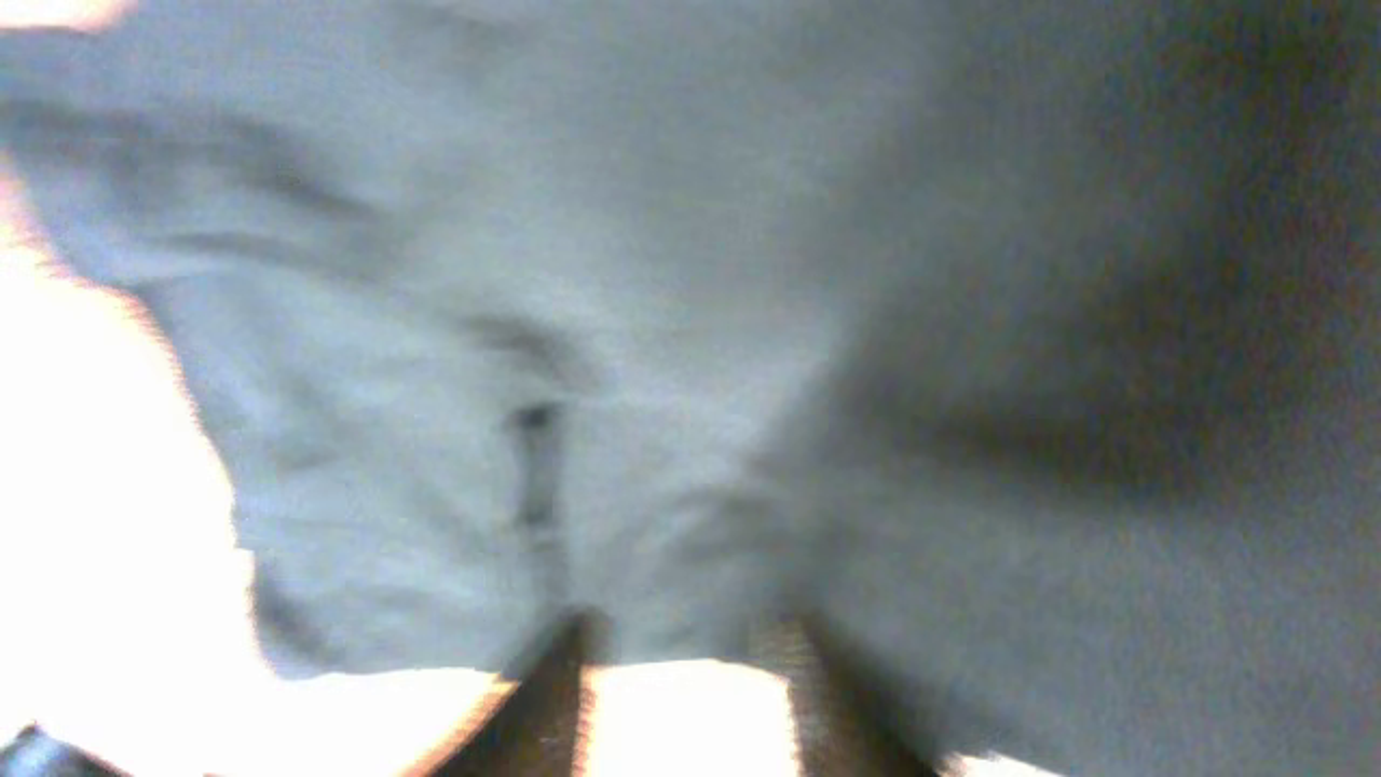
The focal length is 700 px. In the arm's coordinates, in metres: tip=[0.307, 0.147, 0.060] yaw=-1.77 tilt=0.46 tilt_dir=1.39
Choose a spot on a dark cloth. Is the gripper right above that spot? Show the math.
Dark cloth: pixel (913, 262)
Spot straight below the gripper: (828, 425)
Offset right in the picture ~ 0.013 m
Offset up in the picture ~ 0.037 m
Picture right, in the arm's axes = (cos(yaw), sin(yaw)) = (cos(-1.77), sin(-1.77)) = (-0.198, -0.980)
Picture up, in the arm's axes = (-sin(yaw), cos(yaw)) = (0.980, -0.198)
Move = offset right * picture right + offset up * picture up = 0.013 * (-0.198, -0.980) + 0.037 * (0.980, -0.198) = (0.034, -0.020) m
New position = tip + move = (0.307, 0.147) + (0.034, -0.020) = (0.341, 0.127) m
Distance to move = sqrt(0.034**2 + (-0.020)**2) = 0.039 m
Lined up (within 0.02 m)? 0.039 >= 0.02, so no
